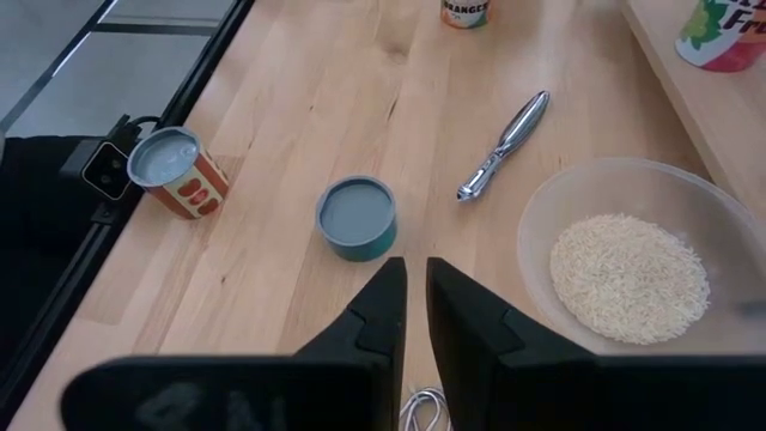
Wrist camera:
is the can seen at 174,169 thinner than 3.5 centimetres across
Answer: No.
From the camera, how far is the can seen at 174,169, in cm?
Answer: 32.6 centimetres.
